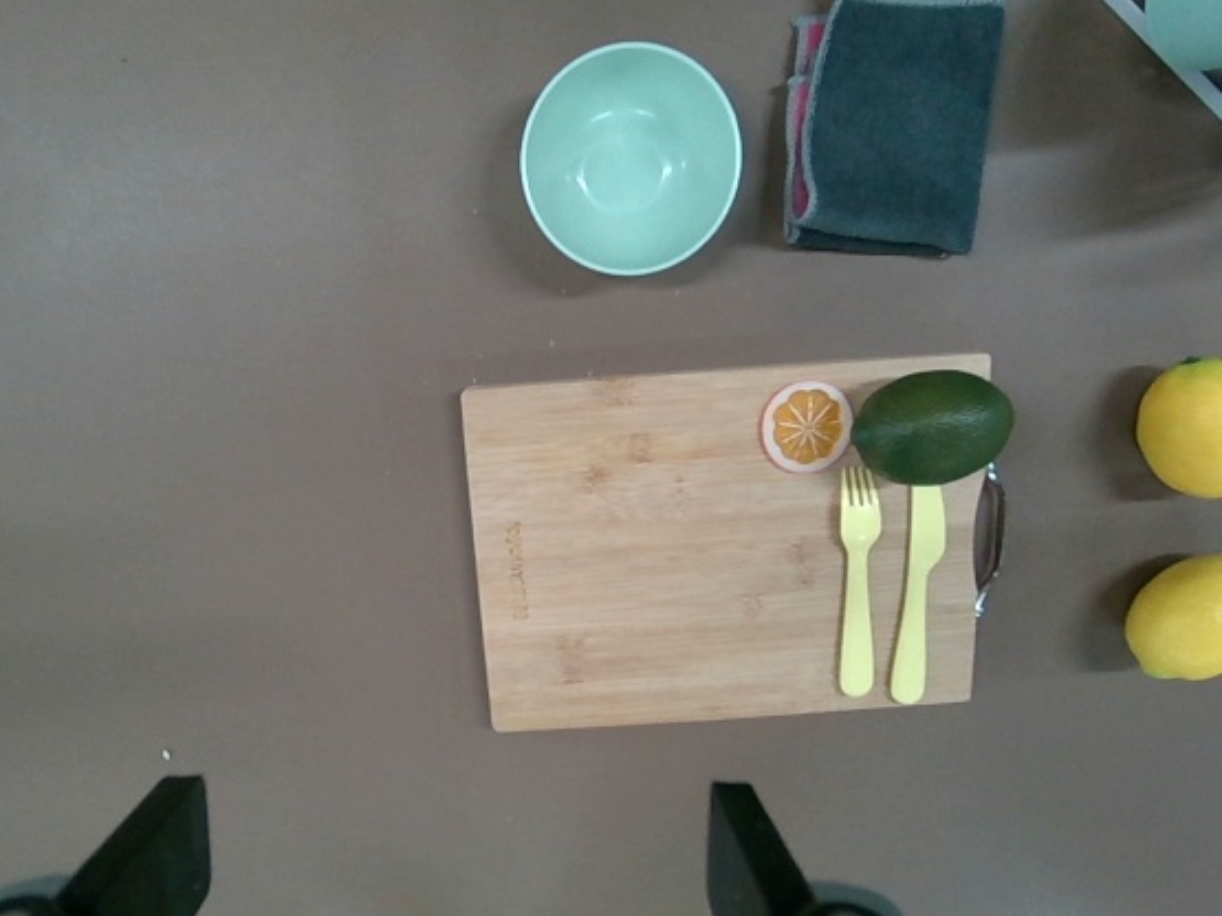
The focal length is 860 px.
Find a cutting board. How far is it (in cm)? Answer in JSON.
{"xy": [661, 571], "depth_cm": 56.1}
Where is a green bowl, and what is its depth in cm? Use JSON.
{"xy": [633, 146], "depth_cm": 49.5}
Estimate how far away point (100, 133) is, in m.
0.51
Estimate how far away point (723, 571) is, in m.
0.56
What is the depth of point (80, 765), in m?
0.62
